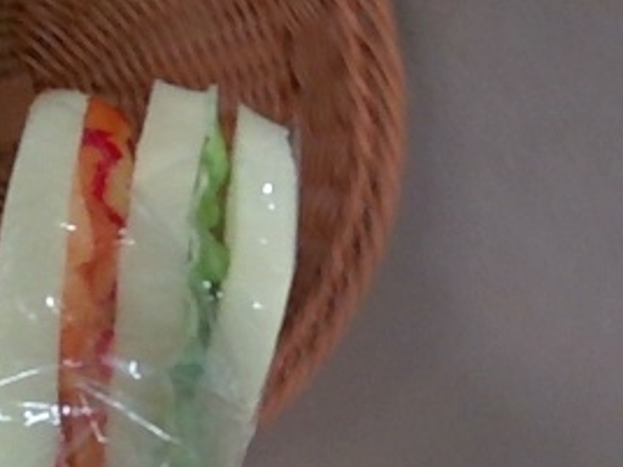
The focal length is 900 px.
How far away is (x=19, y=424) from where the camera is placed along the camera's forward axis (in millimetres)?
121

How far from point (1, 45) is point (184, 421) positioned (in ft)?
0.81

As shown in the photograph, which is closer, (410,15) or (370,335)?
(410,15)

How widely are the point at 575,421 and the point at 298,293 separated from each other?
14.7 centimetres

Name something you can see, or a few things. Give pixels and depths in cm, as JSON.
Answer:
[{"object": "sandwich", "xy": [159, 291], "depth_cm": 13.3}]

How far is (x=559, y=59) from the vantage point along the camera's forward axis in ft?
1.15

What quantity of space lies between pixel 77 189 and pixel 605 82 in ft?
0.87

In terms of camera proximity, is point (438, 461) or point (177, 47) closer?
point (177, 47)

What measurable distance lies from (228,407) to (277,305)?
0.058 feet

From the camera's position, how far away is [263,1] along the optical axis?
12.91 inches

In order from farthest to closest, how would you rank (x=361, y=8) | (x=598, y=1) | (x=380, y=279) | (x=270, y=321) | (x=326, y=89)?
(x=380, y=279) → (x=598, y=1) → (x=326, y=89) → (x=361, y=8) → (x=270, y=321)

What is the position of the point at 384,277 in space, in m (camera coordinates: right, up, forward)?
(0.029, -0.018, 0.372)

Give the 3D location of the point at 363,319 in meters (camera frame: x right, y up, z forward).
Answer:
(0.021, -0.036, 0.376)

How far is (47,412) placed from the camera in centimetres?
12.2

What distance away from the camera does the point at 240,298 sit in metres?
0.14

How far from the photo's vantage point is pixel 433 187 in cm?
36.2

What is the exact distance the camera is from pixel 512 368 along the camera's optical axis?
1.252ft

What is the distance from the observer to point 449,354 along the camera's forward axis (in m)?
0.38
